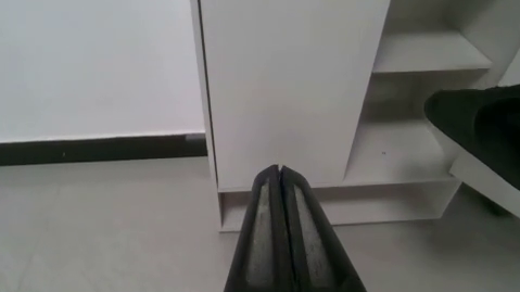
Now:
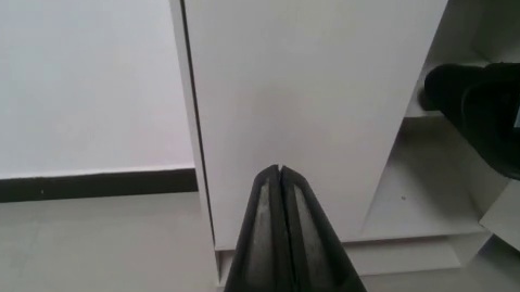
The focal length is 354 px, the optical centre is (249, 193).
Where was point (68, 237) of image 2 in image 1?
[88, 192]
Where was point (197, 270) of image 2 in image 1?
[202, 219]
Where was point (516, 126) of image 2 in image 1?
moved
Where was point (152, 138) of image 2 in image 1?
[163, 104]
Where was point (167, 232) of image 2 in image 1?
[176, 189]
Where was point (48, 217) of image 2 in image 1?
[69, 177]
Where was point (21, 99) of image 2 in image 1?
[50, 66]
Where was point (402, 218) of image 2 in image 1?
[381, 168]
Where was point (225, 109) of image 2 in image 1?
[230, 55]
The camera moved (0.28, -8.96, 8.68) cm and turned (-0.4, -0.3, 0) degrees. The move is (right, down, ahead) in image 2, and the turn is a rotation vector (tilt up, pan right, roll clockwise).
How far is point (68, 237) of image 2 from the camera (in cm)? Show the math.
Same point in image 1: (88, 192)
Lens distortion: small
Corrected for the turn = (88, 192) rotated by (0.4, 0.3, 0) degrees = (90, 190)
Shift in y = 190 - 237 = -47 px
Pixels from centre = 190 - 193 = -3 px
Depth = (focal length * move down - pixels from centre * move ahead) / shift = (354 * (-8.96) - (-3) * 8.68) / (-47) = (-3171.84 - (-26.04)) / (-47) = -3145.8 / (-47) = 66.9 cm
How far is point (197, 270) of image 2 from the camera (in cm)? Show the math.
Same point in image 1: (202, 219)
Lens distortion: small
Corrected for the turn = (202, 219) rotated by (0.4, 0.3, 0) degrees = (204, 216)
Shift in y = 216 - 270 = -54 px
Pixels from centre = 216 - 193 = 23 px
Depth = (focal length * move down - pixels from centre * move ahead) / shift = (354 * (-8.96) - 23 * 8.68) / (-54) = (-3171.84 - 199.64) / (-54) = -3371.48 / (-54) = 62.4 cm
